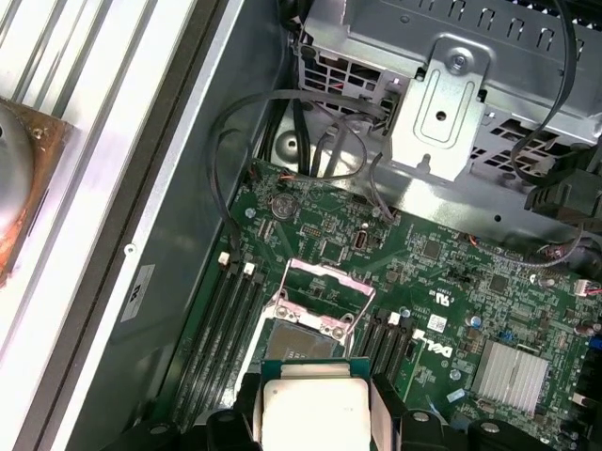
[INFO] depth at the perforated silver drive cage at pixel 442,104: 22 centimeters
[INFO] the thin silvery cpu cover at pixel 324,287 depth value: 29 centimeters
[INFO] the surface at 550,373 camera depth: 29 centimeters
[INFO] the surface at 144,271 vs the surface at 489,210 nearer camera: the surface at 144,271
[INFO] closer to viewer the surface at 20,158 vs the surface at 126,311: the surface at 126,311
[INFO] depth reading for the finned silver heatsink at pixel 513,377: 28 centimeters
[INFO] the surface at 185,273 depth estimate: 26 centimeters
